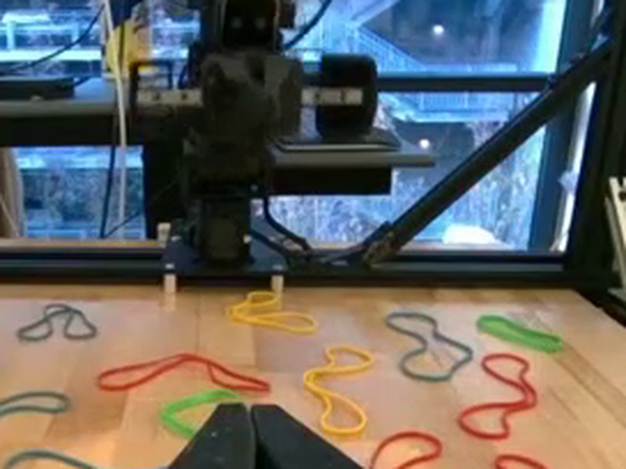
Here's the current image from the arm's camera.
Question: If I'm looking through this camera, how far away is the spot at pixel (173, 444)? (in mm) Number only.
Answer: 447

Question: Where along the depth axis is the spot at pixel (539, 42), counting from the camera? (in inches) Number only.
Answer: 125.3

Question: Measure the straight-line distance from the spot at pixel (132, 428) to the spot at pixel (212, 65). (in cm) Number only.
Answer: 26.0

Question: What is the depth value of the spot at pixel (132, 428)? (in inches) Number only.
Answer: 18.2

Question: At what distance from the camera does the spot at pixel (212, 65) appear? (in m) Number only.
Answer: 0.538

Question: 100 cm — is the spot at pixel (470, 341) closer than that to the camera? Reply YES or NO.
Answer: YES.

